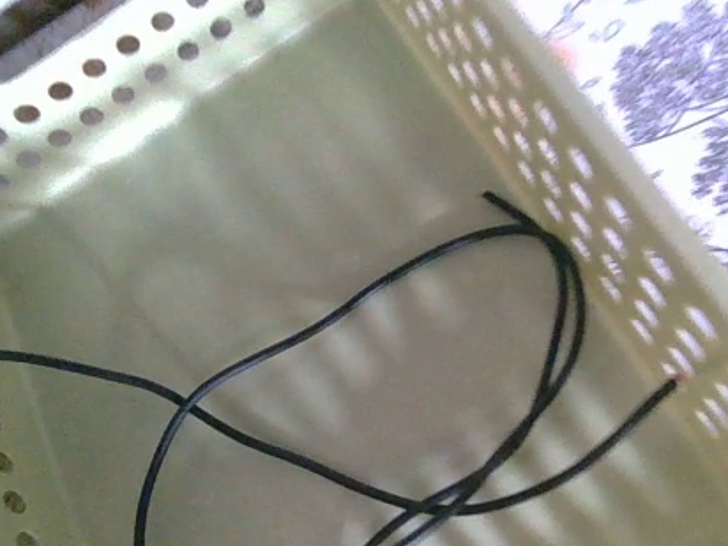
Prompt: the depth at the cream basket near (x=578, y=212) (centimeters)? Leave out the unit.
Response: 17.5

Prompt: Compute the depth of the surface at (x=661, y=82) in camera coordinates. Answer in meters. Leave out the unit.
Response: 0.229

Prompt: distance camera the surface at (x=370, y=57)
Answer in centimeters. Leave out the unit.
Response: 26.8

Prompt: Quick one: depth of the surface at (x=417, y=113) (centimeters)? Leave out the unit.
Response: 25.2

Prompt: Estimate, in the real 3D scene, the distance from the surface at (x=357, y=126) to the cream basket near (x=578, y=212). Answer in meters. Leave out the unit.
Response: 0.108

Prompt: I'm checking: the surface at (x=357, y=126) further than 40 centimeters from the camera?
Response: Nope

